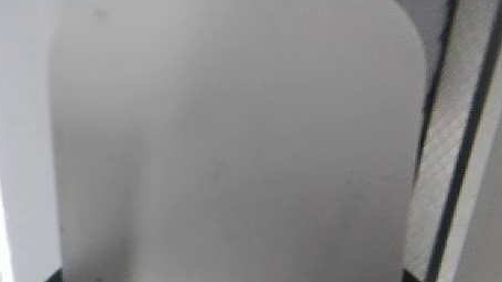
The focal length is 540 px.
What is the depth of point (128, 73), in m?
0.092
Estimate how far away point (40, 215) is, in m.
0.188
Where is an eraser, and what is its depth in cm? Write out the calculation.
Position in the image: (237, 212)
Edges: (59, 220), (405, 220)
Apparent size = 405 - 59 = 346 px
Physical size ~ 6.2 cm
Distance from the camera = focal length * physical size / apparent size = 540 * 6.2 / 346 = 9.7 cm
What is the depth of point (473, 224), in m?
0.164
